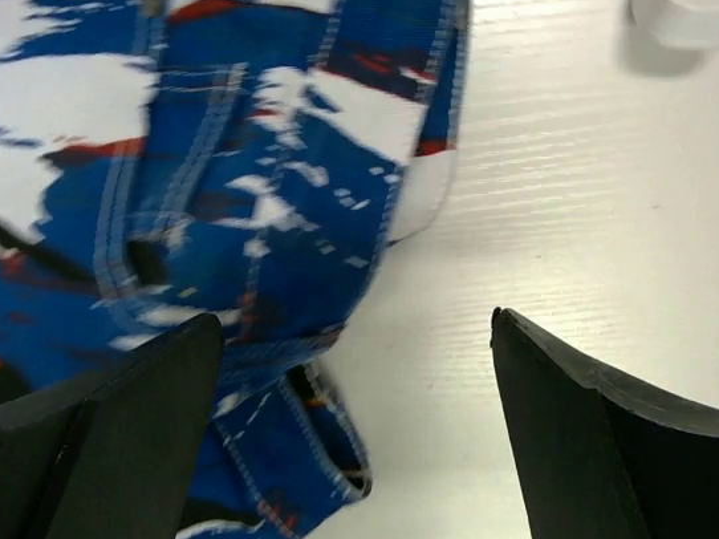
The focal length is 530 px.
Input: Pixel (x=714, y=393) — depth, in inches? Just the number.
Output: 8
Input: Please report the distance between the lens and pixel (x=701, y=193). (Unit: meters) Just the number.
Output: 0.19
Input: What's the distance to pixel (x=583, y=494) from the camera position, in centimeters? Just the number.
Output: 9
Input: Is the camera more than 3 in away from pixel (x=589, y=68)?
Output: yes
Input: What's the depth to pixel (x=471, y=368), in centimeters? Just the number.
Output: 22
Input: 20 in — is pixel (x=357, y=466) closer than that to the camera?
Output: yes
